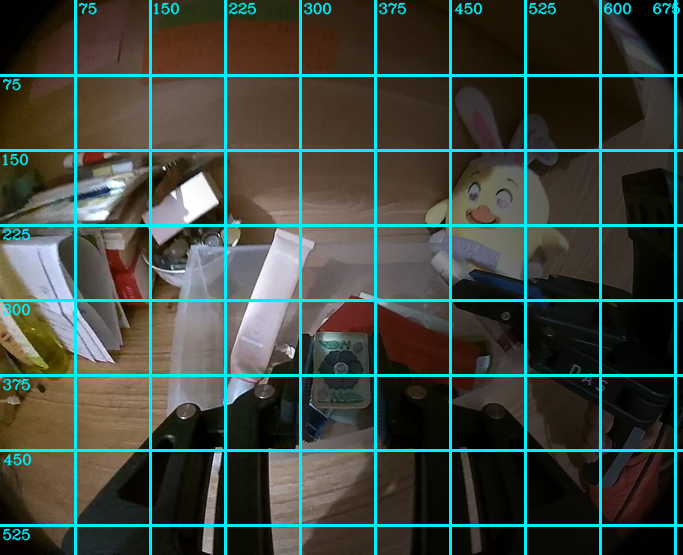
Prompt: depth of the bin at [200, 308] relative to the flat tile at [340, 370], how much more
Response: approx. 0.071 meters

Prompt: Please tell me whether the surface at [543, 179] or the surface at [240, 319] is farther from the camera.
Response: the surface at [543, 179]

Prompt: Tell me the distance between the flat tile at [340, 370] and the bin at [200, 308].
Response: approx. 0.131 meters

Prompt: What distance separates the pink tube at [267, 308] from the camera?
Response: approx. 0.187 meters

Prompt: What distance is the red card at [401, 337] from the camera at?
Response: approx. 0.200 meters

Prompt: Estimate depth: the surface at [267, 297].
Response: approx. 0.189 meters

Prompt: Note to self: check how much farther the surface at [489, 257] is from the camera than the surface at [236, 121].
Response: approx. 0.045 meters

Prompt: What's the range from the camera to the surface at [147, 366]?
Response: approx. 0.177 meters

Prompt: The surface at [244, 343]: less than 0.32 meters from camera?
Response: yes

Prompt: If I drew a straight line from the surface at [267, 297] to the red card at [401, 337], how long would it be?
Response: approx. 0.108 meters

